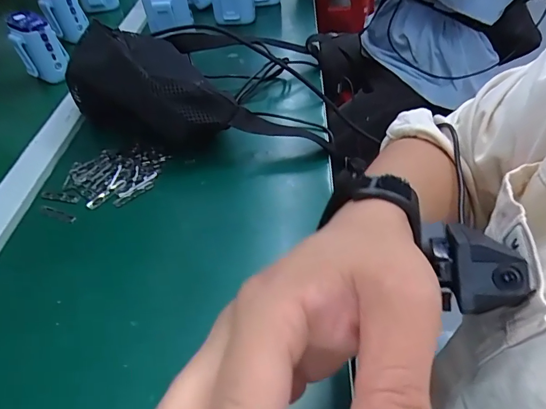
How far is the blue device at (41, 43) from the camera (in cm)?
56.6
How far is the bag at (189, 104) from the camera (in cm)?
46.8
